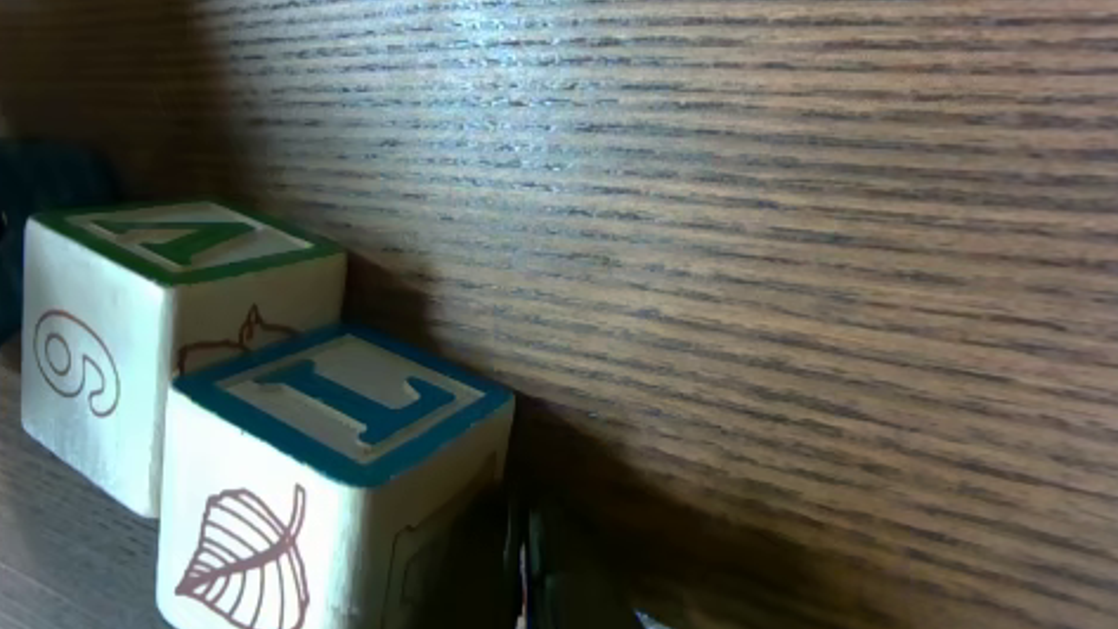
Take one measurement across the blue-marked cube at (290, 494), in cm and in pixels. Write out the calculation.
Actual span ≈ 3.4 cm
Endpoints: (164, 488), (466, 504)
Span in the image = √((466 - 164)² + (504 - 488)²) = 302 px
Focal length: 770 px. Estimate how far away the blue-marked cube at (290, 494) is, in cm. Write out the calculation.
Depth = focal length · actual span / span in the image = 770 · 3.4 / 302 = 8.7 cm
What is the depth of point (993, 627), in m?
0.074
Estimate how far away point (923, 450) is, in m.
0.075
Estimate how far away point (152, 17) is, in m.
0.122
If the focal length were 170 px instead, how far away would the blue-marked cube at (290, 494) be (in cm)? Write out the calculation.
Depth = focal length · actual span / span in the image = 170 · 3.4 / 302 = 1.9 cm
